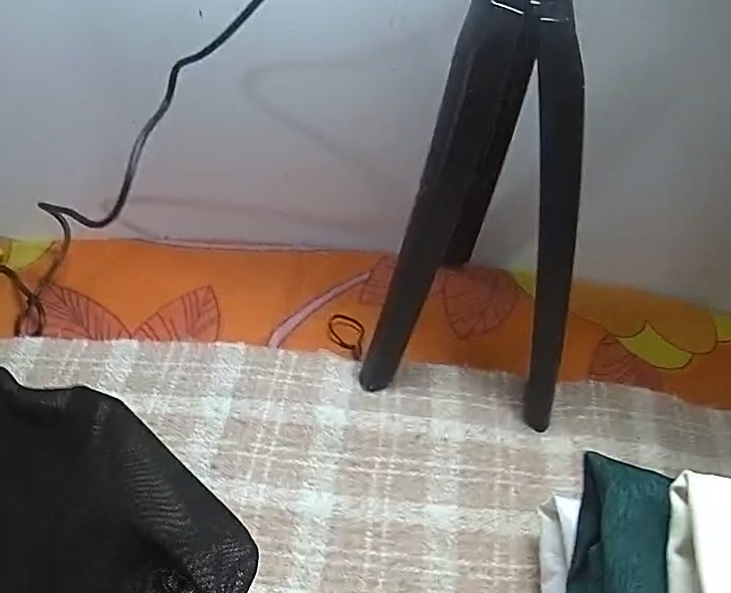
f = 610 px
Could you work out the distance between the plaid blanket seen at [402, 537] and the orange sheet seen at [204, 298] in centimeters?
14.6 cm
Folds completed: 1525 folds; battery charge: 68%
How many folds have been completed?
1525 folds have been completed.
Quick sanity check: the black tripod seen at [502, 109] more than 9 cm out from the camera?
yes
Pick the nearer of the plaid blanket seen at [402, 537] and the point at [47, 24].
the plaid blanket seen at [402, 537]
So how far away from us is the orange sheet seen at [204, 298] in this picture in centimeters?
27.8 cm
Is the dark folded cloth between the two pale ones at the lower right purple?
No, the folded cloth between the two pale ones is dark green.
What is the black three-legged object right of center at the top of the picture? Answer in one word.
Tripod
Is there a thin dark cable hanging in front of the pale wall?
Yes, a thin dark cable hangs in front of the wall.
